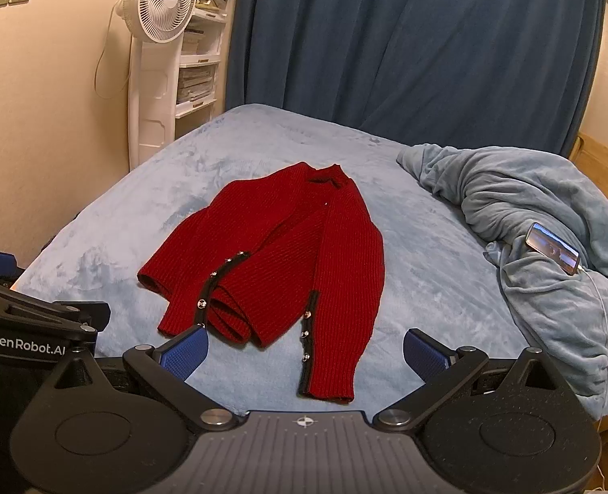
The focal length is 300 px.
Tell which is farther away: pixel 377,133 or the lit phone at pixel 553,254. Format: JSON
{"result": "pixel 377,133"}

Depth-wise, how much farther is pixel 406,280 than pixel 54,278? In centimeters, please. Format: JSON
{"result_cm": 21.8}

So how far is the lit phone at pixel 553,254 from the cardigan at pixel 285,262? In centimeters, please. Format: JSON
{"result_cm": 61.4}

